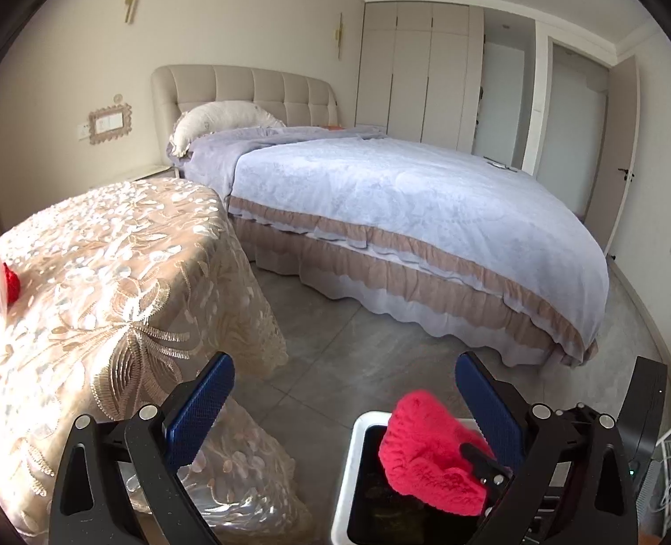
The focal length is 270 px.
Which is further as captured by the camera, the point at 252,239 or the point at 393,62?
the point at 393,62

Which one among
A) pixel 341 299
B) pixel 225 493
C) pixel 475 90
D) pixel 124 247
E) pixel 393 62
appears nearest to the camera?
pixel 225 493

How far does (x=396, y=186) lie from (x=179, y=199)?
575 mm

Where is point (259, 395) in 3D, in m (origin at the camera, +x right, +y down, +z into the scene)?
(-0.203, 0.324, 0.651)

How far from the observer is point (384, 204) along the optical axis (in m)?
0.747

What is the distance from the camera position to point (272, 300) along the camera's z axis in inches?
39.04

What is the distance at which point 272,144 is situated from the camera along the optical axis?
1.135 m

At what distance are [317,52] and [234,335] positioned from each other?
2.871m

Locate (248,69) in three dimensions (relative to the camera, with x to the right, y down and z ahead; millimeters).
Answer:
(-641, -1477, 1498)

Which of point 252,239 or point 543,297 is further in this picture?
point 252,239

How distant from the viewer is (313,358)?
2.543 ft

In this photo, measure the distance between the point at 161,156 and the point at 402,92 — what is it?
273.6cm

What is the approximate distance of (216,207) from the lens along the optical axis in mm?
266

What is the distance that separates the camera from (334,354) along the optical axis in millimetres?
792

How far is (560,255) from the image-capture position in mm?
507

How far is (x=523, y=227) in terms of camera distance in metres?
0.557

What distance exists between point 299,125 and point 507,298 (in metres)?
2.155
